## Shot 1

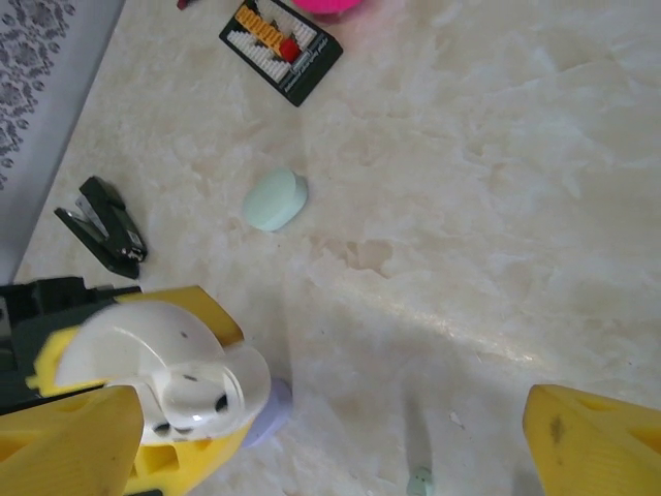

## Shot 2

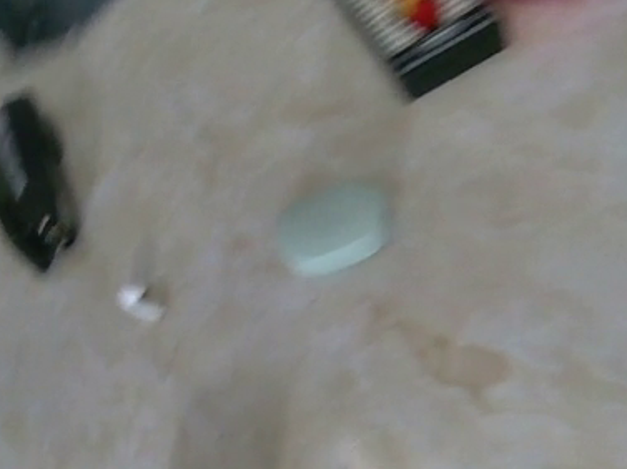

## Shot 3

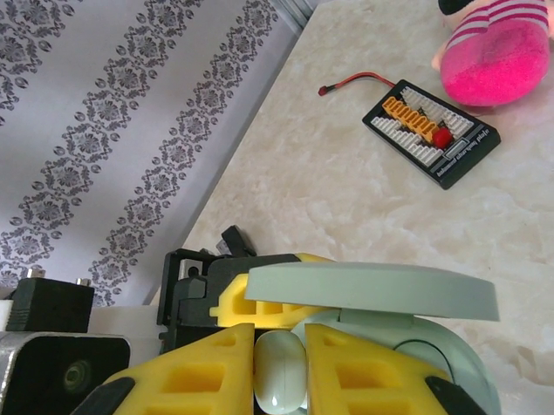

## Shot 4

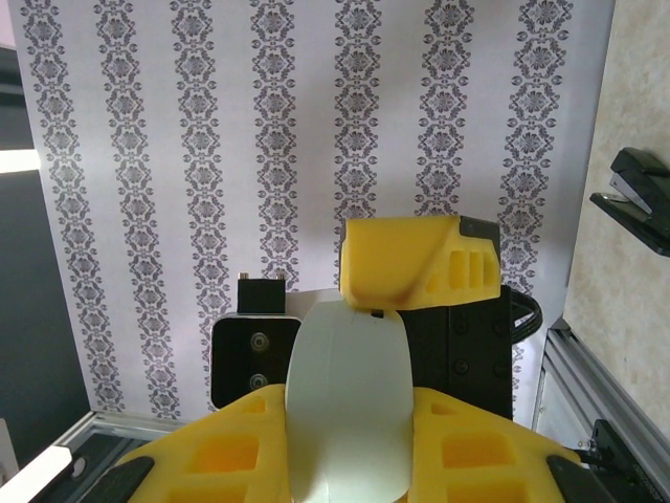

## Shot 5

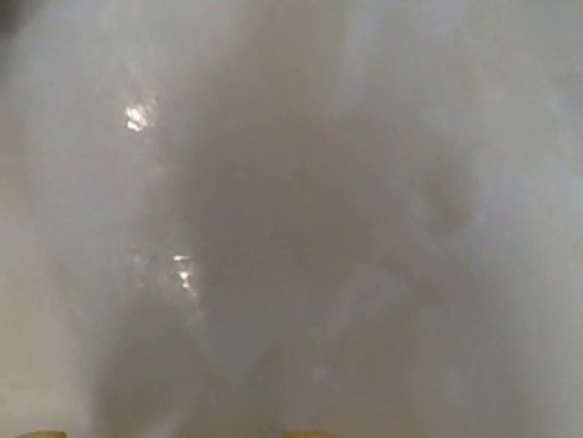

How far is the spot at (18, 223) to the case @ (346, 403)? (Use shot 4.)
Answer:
The distance is about 1732 mm.
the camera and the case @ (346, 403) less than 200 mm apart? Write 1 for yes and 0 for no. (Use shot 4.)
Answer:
1
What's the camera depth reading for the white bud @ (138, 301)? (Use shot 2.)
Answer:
I'd estimate 373 mm.
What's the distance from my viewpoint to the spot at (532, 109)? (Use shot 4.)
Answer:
Maybe 616 mm.
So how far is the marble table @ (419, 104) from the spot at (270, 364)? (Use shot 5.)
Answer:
I'd say 40 mm.
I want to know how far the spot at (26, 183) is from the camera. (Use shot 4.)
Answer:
1376 mm or so.
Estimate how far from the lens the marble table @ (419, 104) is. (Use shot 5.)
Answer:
Maybe 106 mm.
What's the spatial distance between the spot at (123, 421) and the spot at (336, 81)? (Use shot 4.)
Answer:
Looks like 834 mm.
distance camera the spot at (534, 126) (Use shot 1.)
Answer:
Estimated at 275 mm.
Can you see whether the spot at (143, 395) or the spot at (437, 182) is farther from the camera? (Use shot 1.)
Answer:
The spot at (437, 182) is further away.
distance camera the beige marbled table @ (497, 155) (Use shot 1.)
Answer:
Around 284 mm.
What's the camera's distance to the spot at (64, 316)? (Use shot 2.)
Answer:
396 mm, roughly.
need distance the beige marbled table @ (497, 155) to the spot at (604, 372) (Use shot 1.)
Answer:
Close to 152 mm.
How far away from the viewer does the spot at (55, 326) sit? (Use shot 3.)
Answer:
Maybe 107 mm.
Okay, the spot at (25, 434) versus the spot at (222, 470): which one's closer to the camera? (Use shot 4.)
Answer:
The spot at (222, 470) is nearer the lens.
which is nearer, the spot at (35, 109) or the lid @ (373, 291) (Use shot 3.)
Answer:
Should be the lid @ (373, 291).
